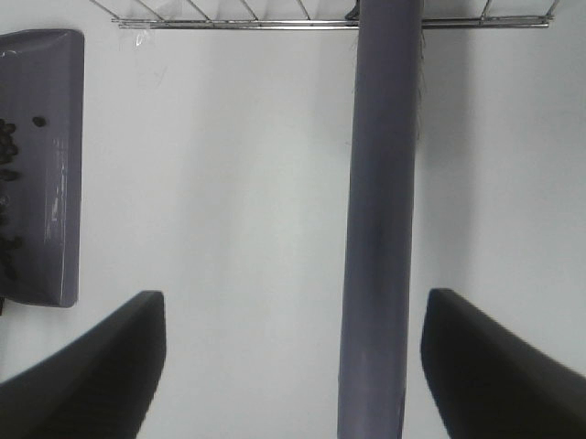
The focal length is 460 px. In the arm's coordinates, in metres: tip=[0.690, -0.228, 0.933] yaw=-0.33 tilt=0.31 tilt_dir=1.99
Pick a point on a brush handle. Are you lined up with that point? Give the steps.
Brush handle: at (381, 229)
Where the gripper would land: (348, 209)
Offset right in the image ≈ 0.021 m
Offset up in the image ≈ 0.012 m (measured parallel to the ground, though from here the point appears below the landing spot)
Image right, in the arm's axes = (cos(yaw), sin(yaw)) = (cos(-0.33), sin(-0.33)) = (0.946, -0.324)
Image up, in the arm's axes = (-sin(yaw), cos(yaw)) = (0.324, 0.946)
Move = offset right * image right + offset up * image up = 0.021 * (0.946, -0.324) + 0.012 * (0.324, 0.946) = (0.024, 0.005) m
New position = tip + move = (0.690, -0.228) + (0.024, 0.005) = (0.714, -0.223) m
Distance to move = sqrt(0.024^2 + 0.005^2) = 0.025 m
Lined up (within 0.02 m)? 0.025 >= 0.02, so no
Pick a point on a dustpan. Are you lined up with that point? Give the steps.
Dustpan: at (47, 136)
Where the gripper would land: (348, 209)
Offset right in the image ≈ -0.247 m
Offset up in the image ≈ 0.046 m
Image right, in the arm's axes = (cos(yaw), sin(yaw)) = (cos(-0.33), sin(-0.33)) = (0.946, -0.324)
Image up, in the arm's axes = (-sin(yaw), cos(yaw)) = (0.324, 0.946)
Move = offset right * image right + offset up * image up = -0.247 * (0.946, -0.324) + 0.046 * (0.324, 0.946) = (-0.219, 0.124) m
New position = tip + move = (0.690, -0.228) + (-0.219, 0.124) = (0.471, -0.104) m
Distance to move = sqrt((-0.219)^2 + 0.124^2) = 0.252 m
Lined up (within 0.02 m)? 0.252 >= 0.02, so no
